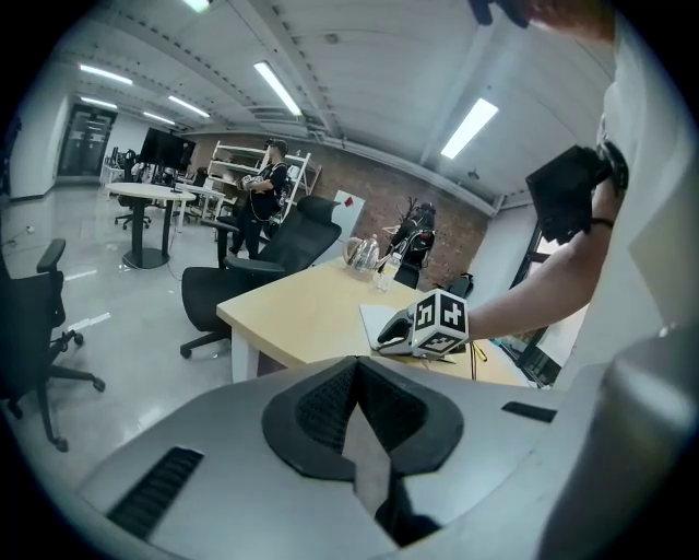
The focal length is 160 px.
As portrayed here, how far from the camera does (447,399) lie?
0.06 metres

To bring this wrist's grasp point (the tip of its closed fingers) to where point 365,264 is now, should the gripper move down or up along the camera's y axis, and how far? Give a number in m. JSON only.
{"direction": "up", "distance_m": 0.125}

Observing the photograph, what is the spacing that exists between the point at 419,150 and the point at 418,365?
3.45 metres

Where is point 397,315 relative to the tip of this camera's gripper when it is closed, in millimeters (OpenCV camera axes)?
(91, 29, 243)

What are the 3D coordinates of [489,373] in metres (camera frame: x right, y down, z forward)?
(0.471, 0.327, 0.420)

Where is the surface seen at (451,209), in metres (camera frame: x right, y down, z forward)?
(2.045, -1.423, 2.962)

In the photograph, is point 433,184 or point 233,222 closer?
point 233,222

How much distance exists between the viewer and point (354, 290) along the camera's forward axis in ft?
2.17

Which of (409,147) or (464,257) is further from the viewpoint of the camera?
(464,257)

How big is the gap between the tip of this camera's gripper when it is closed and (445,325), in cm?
15.7

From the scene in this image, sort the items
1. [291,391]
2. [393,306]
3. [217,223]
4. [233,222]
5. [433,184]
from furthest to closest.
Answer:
[433,184] → [233,222] → [217,223] → [393,306] → [291,391]

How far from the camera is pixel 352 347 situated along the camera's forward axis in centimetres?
34.0

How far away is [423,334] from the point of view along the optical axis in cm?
22.9

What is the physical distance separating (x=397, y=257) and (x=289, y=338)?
1.965 feet

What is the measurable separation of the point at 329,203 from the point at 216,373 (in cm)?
118.4

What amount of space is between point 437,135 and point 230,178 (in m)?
4.57

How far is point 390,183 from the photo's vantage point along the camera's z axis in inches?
121.72

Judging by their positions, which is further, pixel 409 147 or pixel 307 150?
pixel 307 150

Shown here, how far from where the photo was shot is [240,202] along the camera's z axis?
242.0 cm

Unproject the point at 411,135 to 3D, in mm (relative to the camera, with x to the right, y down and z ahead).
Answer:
(974, -2379, 2138)

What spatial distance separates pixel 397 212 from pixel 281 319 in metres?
3.38

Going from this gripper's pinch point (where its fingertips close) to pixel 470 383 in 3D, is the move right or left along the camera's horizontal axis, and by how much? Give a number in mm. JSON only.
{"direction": "right", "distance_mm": 51}

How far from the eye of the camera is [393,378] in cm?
7.7

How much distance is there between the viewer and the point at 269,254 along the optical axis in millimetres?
1012

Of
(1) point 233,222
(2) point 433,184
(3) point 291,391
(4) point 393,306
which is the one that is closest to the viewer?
(3) point 291,391

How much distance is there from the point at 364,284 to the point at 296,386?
2.351ft

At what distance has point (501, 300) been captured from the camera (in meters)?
0.21
